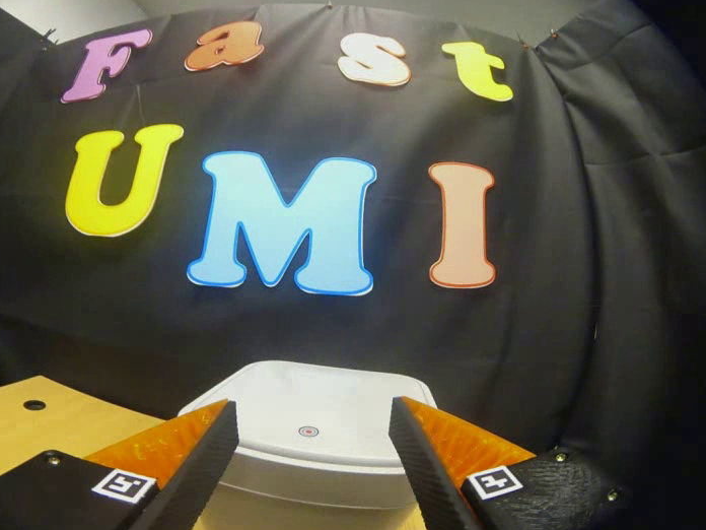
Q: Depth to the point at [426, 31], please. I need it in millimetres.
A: 722
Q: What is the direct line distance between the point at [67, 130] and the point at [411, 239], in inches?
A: 35.7
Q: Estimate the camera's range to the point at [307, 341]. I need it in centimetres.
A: 58.7
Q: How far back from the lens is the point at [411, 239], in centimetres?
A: 63.1
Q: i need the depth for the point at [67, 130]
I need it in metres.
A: 0.500
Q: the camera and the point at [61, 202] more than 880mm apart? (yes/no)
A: no
